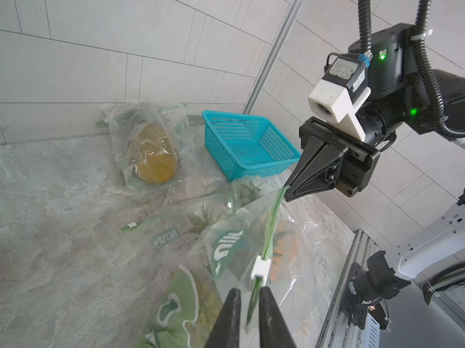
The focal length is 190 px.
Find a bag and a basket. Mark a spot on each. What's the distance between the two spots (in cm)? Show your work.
Bag: at (152, 137), depth ~ 41.7 cm
Basket: at (250, 149), depth ~ 81.4 cm
Offset across the image ~ 21.2 cm
Depth offset = 81.4 - 41.7 = 39.7 cm
Straight-line distance = sqrt(offset across the image**2 + depth offset**2) = sqrt(21.2**2 + 39.7**2) = 45.0 cm
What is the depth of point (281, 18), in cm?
71.3
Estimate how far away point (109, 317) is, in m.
0.294
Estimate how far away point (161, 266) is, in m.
0.372
